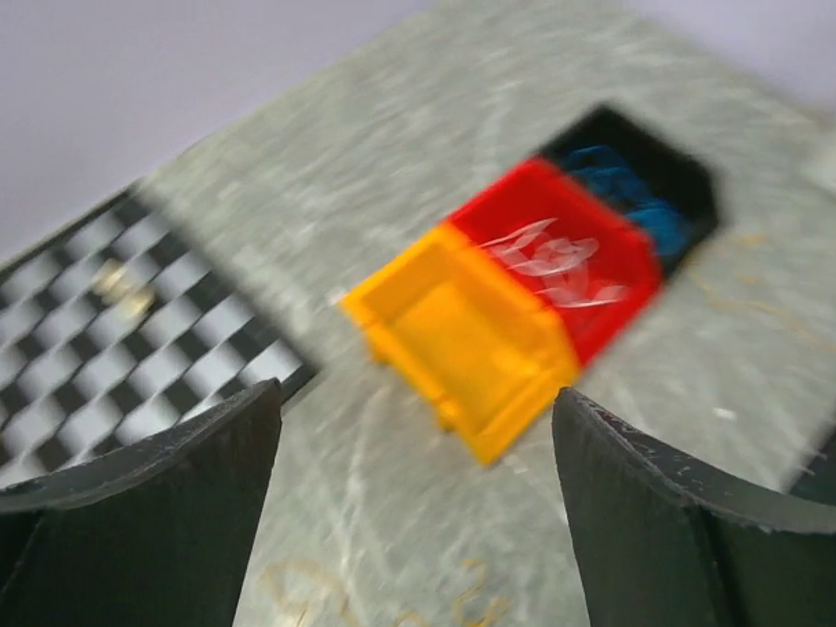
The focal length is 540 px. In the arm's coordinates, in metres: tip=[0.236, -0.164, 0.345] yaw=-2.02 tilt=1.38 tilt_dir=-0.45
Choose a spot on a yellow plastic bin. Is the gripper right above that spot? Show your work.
Yellow plastic bin: at (441, 314)
Spot straight below the gripper: (432, 548)
Offset right in the picture ~ 0.007 m
Offset up in the picture ~ 0.216 m
Picture right, in the arm's axes = (cos(yaw), sin(yaw)) = (cos(-2.02), sin(-2.02)) = (-0.434, -0.901)
Picture up, in the arm's axes = (-sin(yaw), cos(yaw)) = (0.901, -0.434)
Move = offset right * picture right + offset up * picture up = 0.007 * (-0.434, -0.901) + 0.216 * (0.901, -0.434) = (0.192, -0.100) m
Target = tip + move = (0.236, -0.164) + (0.192, -0.100) = (0.428, -0.264) m
Length of the move = sqrt(0.192**2 + (-0.100)**2) = 0.216 m
Lined up (within 0.02 m)? 0.216 >= 0.02, so no
